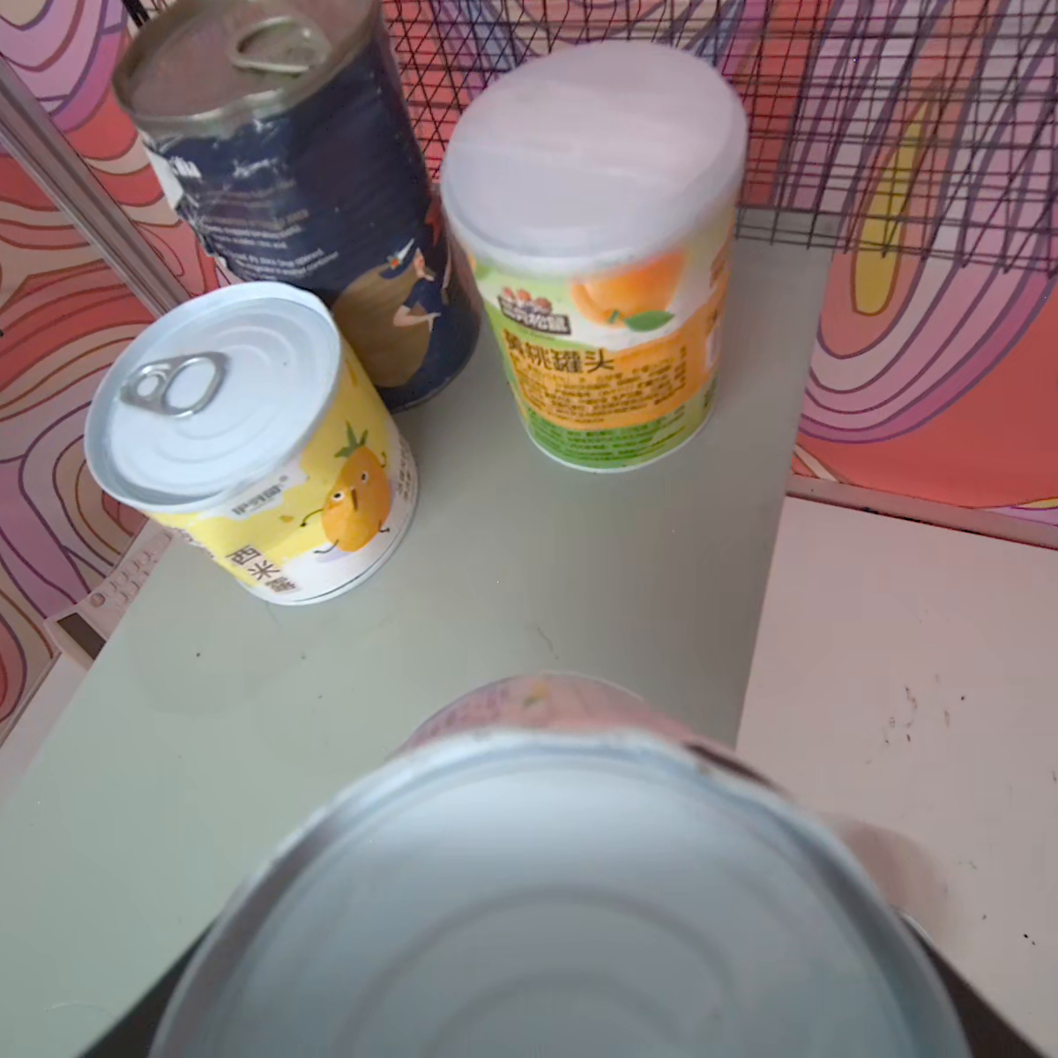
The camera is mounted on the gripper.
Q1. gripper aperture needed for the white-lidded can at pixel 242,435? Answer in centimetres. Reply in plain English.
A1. Somewhere near 6.6 centimeters.

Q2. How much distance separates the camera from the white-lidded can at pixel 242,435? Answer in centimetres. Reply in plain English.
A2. Depth: 15.9 centimeters.

